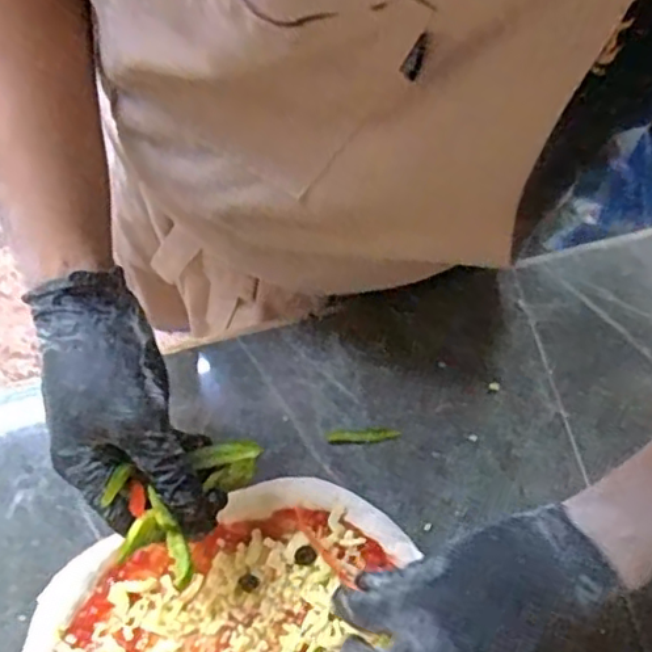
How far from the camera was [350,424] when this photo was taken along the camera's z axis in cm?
53.1

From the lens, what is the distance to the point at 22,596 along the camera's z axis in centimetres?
49.2

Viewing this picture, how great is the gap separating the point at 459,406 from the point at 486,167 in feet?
0.77

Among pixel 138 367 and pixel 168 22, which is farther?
pixel 138 367

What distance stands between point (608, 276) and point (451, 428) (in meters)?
0.17

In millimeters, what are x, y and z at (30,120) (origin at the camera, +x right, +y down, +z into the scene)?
(-145, -99, 406)

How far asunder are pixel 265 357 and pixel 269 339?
1.5 centimetres

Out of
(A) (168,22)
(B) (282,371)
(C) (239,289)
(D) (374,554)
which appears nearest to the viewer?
(A) (168,22)

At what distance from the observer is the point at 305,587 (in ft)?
1.58

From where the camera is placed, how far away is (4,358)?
1521 mm

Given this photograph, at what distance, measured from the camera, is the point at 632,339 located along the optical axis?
54.9cm

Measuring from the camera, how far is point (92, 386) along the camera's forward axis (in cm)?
38.5

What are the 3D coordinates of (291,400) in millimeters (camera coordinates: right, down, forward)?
(-23, 54, 534)

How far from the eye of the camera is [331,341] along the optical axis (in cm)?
55.6

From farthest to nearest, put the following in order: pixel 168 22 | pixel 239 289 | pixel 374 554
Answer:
pixel 239 289 > pixel 374 554 > pixel 168 22

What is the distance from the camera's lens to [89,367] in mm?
387

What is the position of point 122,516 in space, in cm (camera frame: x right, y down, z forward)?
(-10.8, 10.2, 40.4)

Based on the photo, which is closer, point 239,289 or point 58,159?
point 58,159

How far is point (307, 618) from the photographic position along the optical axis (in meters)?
0.47

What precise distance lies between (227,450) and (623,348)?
0.979 feet

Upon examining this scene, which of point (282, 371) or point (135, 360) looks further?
point (282, 371)

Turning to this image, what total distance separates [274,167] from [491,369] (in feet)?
0.78

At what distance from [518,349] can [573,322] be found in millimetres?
47
